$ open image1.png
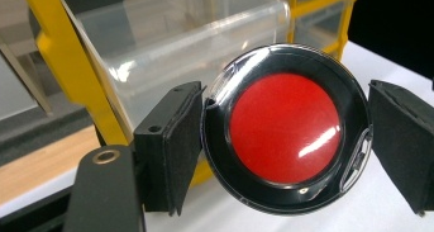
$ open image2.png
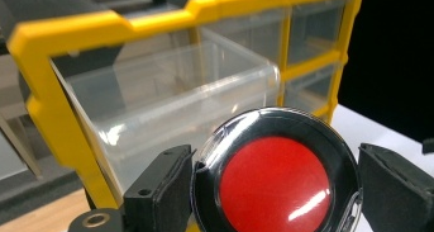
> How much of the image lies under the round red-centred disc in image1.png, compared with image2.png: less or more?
more
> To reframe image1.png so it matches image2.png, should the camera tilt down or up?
up
